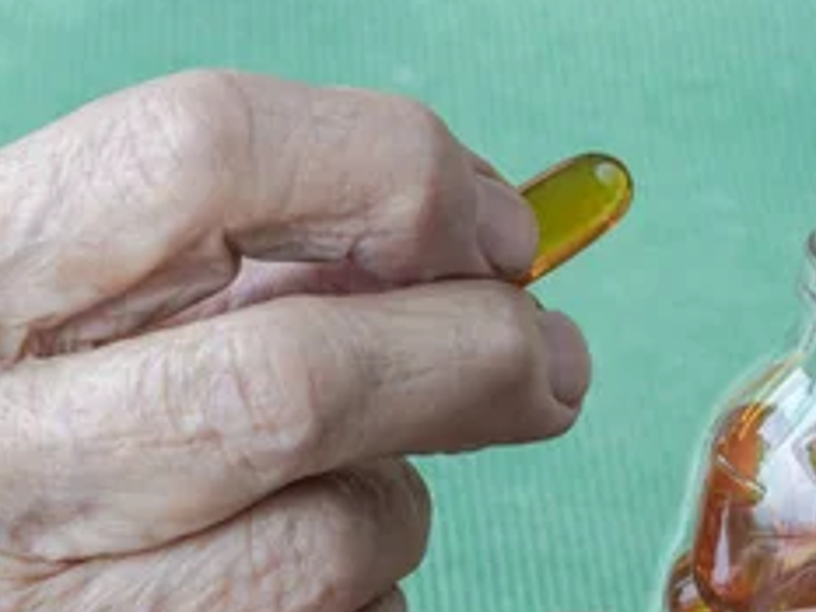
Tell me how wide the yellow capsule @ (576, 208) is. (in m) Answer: 0.011 meters, roughly.
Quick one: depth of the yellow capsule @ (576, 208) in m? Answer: I'd say 0.361 meters.
